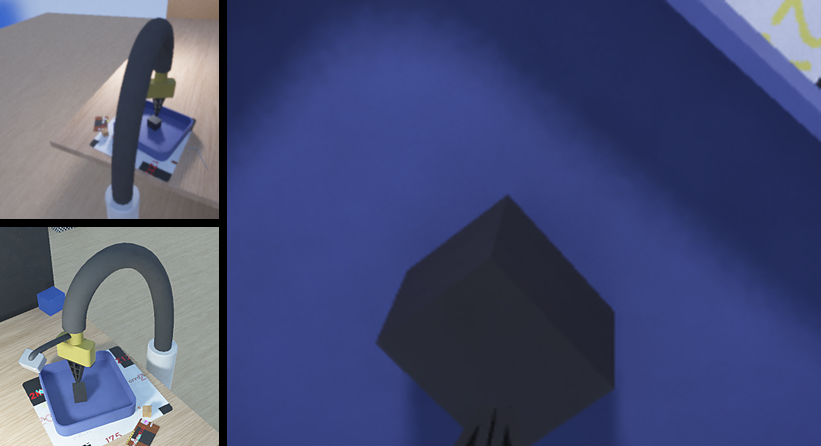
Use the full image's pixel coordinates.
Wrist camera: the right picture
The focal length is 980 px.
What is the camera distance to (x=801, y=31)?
21.8 centimetres

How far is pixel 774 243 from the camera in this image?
0.238 meters

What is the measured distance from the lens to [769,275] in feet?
0.792

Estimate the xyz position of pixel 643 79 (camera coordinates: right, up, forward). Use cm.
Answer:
(2.8, 3.3, 22.4)

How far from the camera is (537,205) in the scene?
239 mm

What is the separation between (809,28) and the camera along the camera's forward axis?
218 mm

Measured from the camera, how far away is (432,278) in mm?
227

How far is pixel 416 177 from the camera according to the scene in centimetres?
23.9

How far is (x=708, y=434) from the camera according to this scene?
10.33 inches
